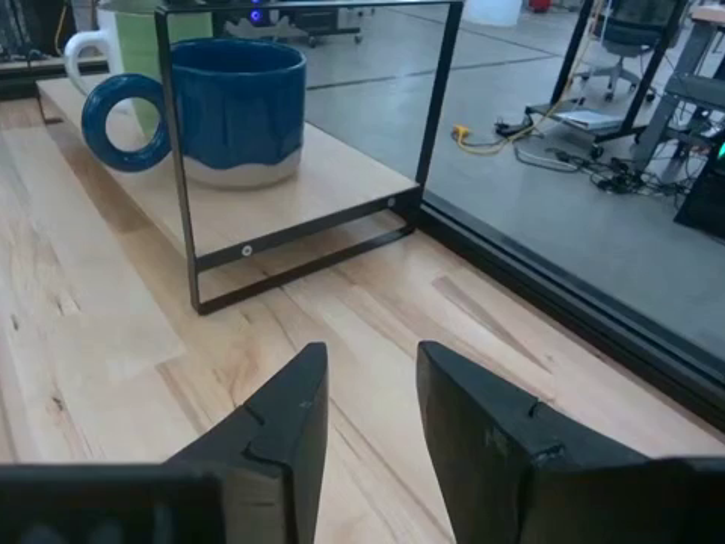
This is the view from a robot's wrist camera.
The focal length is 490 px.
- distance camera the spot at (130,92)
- 0.31 meters.
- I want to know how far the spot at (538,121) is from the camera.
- 3.24 meters.
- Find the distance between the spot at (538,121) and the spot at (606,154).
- 0.50 meters.
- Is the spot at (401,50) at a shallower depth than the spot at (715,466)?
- No.
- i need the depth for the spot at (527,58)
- 4.48 meters.
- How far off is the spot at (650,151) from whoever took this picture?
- 2.74 meters.
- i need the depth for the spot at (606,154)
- 2.95 meters.
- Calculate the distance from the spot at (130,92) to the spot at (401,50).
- 4.53 meters.
